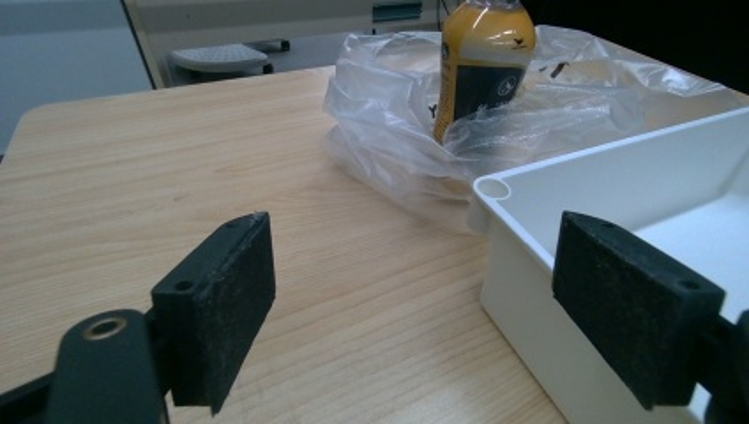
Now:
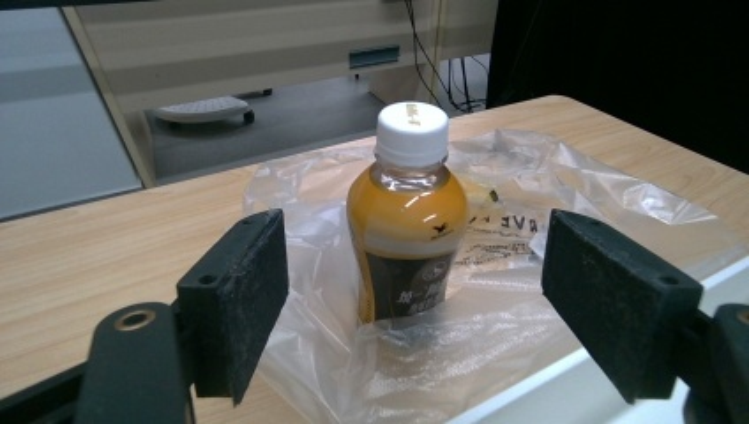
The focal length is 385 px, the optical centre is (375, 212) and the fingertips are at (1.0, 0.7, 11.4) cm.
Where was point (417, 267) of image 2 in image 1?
[496, 78]
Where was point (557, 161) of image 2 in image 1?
[591, 52]
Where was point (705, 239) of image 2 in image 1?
[716, 105]
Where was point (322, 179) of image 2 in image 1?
[391, 61]
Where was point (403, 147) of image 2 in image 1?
out of view
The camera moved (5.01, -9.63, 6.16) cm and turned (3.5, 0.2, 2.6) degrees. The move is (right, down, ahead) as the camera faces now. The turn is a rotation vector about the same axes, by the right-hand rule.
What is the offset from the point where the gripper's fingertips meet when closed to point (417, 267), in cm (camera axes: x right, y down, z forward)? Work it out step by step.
Same point in image 1: (496, 78)
Lens distortion: small
With the camera's turn undone = (496, 78) rotated by (-3.5, -0.2, -2.6) degrees = (487, 99)
Parallax in y = 99 - 267 = -168 px
Pixels from centre = 99 - 212 = -113 px
Depth = (focal length * move down - pixels from centre * move ahead) / parallax = (385 * (-9.63) - (-113) * 6.16) / (-168) = (-3707.55 - (-696.08)) / (-168) = -3011.47 / (-168) = 17.9 cm
Right of the camera = (x - centre x) * depth / focal length = (417 - 375) * 17.9 / 385 = 2.0 cm
Down from the camera = (y - centre y) * depth / focal length = (267 - 212) * 17.9 / 385 = 2.6 cm
Offset = (right, down, depth) - fingertips = (2.0, 2.6, 17.9) - (1.0, 0.7, 11.4) = (1.0, 1.9, 6.5) cm
Between the fingers? no
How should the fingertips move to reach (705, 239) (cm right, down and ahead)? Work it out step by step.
Same point in image 1: (716, 105)
Lens distortion: small
With the camera's turn undone = (716, 105) rotated by (-3.5, -0.2, -2.6) degrees = (704, 115)
Parallax in y = 115 - 239 = -124 px
Pixels from centre = 115 - 212 = -97 px
Depth = (focal length * move down - pixels from centre * move ahead) / parallax = (385 * (-9.63) - (-97) * 6.16) / (-124) = (-3707.55 - (-597.52)) / (-124) = -3110.03 / (-124) = 25.1 cm
Right of the camera: about 21.8 cm
Down from the camera: about 1.8 cm
Offset = (right, down, depth) - fingertips = (21.8, 1.8, 25.1) - (1.0, 0.7, 11.4) = (20.8, 1.1, 13.7) cm
Between the fingers? no
